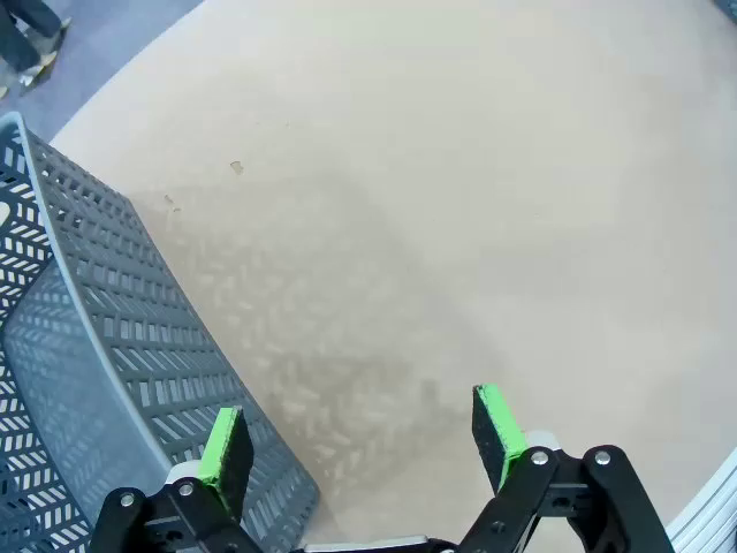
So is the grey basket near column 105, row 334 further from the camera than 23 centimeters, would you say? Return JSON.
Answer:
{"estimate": false}
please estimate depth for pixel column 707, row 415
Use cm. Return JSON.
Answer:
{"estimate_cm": 21.7}
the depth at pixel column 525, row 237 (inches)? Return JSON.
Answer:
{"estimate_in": 9.9}
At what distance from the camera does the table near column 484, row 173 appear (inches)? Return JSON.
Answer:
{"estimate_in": 10.3}
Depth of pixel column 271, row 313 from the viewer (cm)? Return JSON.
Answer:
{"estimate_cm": 26.4}
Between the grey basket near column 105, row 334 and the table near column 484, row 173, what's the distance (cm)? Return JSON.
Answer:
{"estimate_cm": 23.6}
